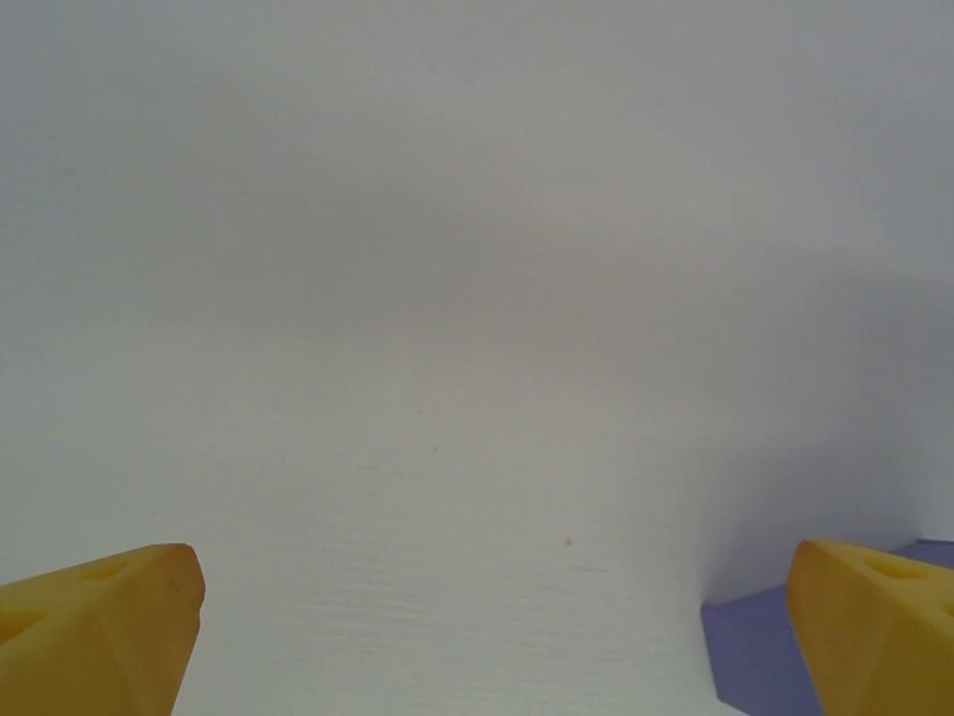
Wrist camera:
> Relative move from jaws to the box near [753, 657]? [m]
Right: 0.114 metres, then down: 0.147 metres, then forward: 0.096 metres
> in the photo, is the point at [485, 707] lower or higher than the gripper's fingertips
Lower
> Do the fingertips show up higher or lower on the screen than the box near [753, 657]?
Higher
